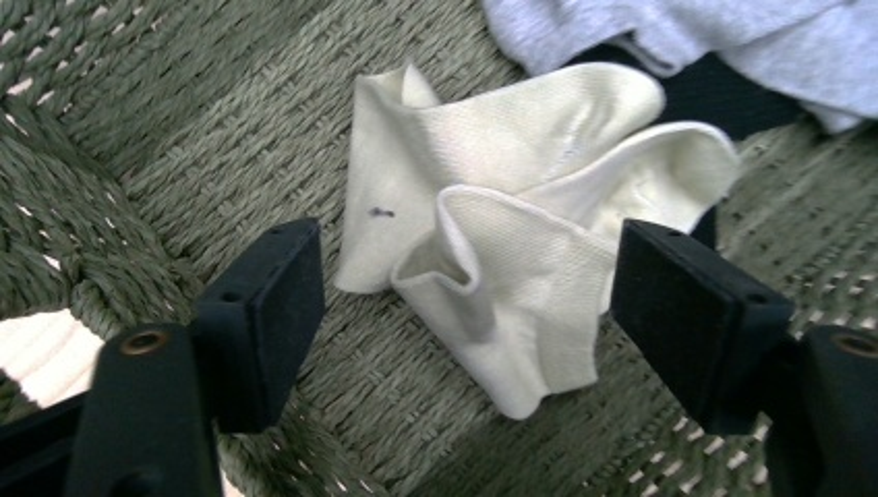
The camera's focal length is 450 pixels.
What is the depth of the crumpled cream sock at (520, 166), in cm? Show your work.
Actual span ~ 8.7 cm
Endpoints: (417, 313), (594, 63)
Span in the image = sqrt((594 - 417)**2 + (313 - 63)**2) = 306 px
Depth = focal length * actual span / span in the image = 450 * 8.7 / 306 = 12.8 cm
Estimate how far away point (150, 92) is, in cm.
17.7
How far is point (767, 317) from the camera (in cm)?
7.0
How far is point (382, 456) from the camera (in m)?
0.182
